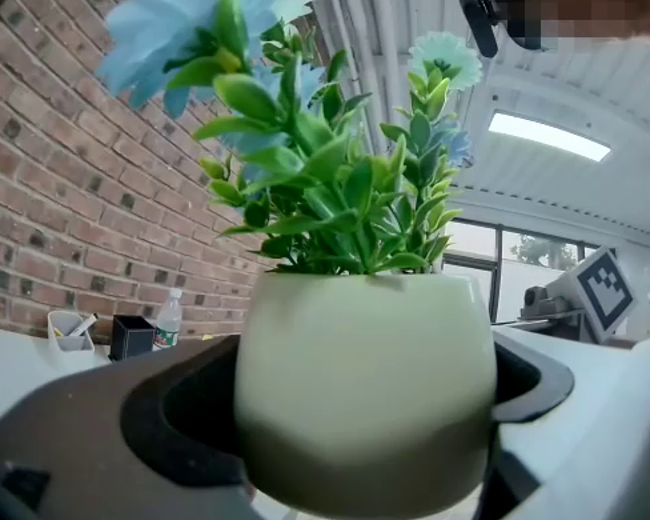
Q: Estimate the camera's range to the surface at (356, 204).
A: 7.2 centimetres
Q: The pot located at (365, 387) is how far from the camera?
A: 6.0 centimetres
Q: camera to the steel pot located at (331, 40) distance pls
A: Can't see any steel pot
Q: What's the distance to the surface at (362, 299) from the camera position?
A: 7.1 centimetres
